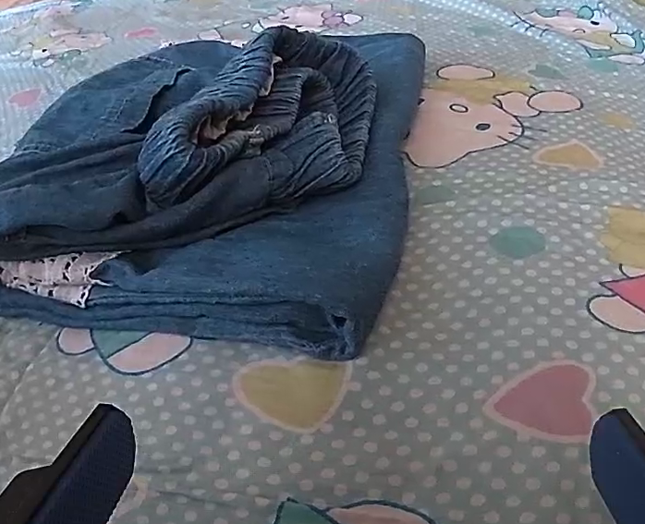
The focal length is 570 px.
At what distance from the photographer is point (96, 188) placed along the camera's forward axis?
0.662 feet

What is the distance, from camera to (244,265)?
0.621 ft

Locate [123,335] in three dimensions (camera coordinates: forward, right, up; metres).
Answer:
(0.201, -0.074, -0.027)

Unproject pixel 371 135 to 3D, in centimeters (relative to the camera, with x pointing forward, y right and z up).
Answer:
(24.8, 2.2, 5.6)

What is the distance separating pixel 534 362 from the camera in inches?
6.39

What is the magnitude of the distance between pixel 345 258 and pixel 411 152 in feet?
0.322

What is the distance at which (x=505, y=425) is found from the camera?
0.150m

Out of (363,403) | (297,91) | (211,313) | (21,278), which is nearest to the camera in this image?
(363,403)

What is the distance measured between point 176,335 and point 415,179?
0.410 ft

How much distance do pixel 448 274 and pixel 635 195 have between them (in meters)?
0.098

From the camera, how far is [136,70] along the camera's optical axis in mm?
281

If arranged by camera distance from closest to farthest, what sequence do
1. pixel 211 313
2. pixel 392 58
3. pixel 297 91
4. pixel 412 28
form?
pixel 211 313, pixel 297 91, pixel 392 58, pixel 412 28

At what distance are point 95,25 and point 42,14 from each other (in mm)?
155

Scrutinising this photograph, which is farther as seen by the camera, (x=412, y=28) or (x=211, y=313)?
(x=412, y=28)

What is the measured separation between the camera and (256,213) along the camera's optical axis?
220mm

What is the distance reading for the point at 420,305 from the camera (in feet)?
0.622

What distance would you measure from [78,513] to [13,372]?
0.133 m

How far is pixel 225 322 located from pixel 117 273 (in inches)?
1.77

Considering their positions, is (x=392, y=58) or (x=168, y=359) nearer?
(x=168, y=359)

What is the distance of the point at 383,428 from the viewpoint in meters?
0.158

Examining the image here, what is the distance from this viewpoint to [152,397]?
0.178 m

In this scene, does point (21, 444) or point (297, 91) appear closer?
point (21, 444)

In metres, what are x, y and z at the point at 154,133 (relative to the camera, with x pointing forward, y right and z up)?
(0.207, -0.064, 0.049)
